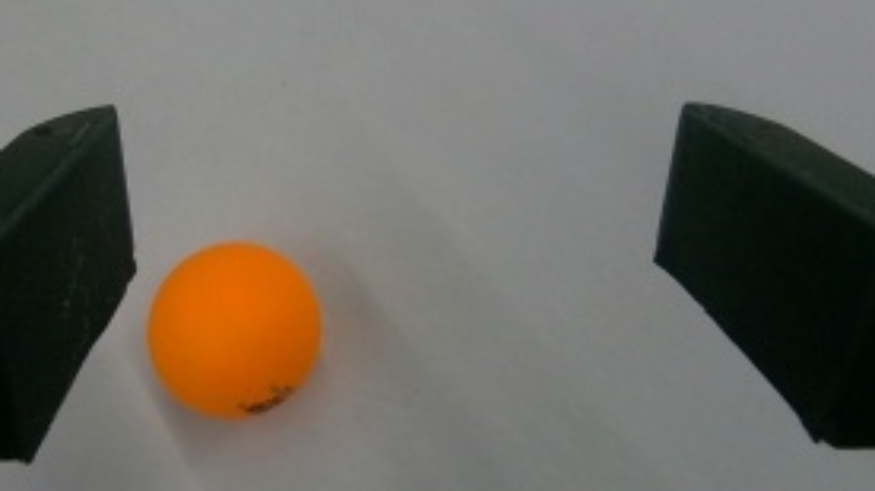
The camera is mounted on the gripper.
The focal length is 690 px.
Operator: Can I get the width of the orange ball at (236, 331)?
[a] 6.3 cm
[b] 3.9 cm
Robot: [b] 3.9 cm
